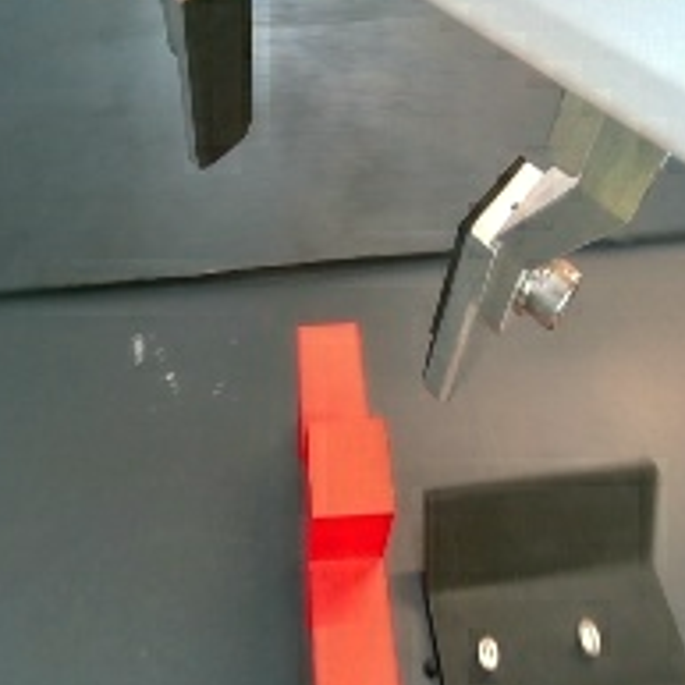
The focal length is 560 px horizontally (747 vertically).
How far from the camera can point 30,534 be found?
0.932 ft

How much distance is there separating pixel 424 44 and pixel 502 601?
0.861ft

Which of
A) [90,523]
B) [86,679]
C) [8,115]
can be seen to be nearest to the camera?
[86,679]

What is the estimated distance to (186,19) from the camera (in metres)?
0.144

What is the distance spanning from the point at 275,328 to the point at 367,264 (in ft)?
0.252

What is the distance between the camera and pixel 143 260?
14.37 inches

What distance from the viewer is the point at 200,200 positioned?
366 millimetres

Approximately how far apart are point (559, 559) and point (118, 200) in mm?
307

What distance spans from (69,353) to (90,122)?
113mm

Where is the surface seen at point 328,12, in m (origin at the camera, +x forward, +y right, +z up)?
(0.364, -0.010, 0.162)

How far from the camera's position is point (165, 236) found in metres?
0.365

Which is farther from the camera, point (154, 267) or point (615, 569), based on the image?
point (154, 267)

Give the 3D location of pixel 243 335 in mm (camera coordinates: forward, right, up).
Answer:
(357, -65, 4)

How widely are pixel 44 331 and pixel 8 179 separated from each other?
7.8 cm

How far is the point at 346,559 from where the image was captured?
224mm

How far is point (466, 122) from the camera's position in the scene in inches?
15.18

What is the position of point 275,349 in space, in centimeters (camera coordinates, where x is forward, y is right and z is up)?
(35.4, -4.3, -0.3)

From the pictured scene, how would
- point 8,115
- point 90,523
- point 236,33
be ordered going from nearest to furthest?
point 236,33 < point 90,523 < point 8,115

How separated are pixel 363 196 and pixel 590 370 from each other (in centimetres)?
16.7

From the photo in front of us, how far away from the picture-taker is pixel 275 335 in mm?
359

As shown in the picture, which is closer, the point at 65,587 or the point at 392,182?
the point at 65,587

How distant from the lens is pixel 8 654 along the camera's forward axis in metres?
0.256
